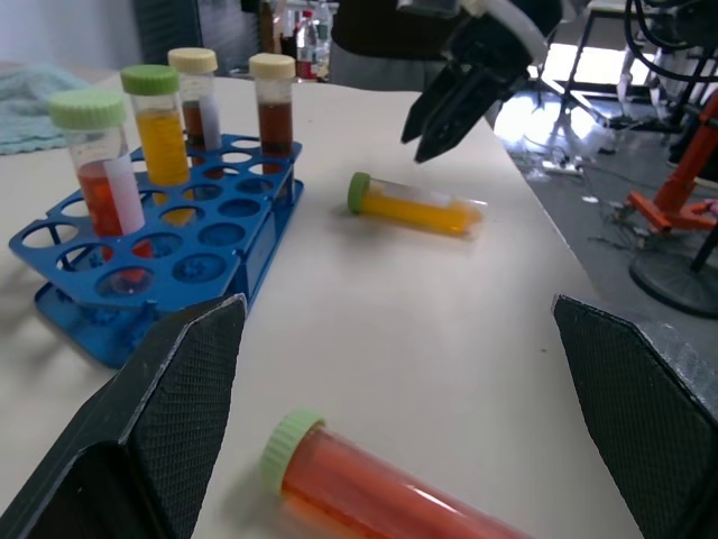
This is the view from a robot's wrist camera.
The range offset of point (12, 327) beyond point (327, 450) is 75 mm.
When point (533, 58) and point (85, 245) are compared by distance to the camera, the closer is point (85, 245).
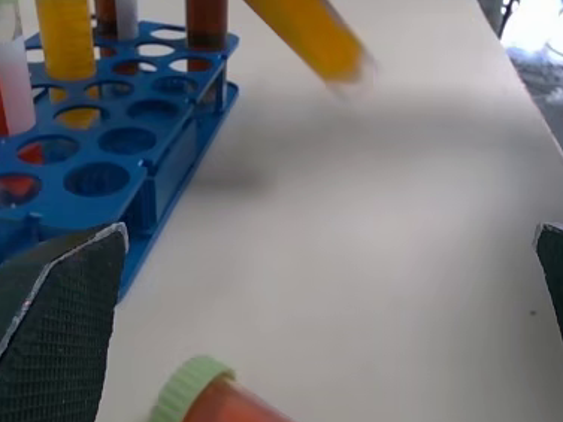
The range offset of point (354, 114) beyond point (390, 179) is 71 mm.
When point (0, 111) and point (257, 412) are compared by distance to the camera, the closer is point (257, 412).
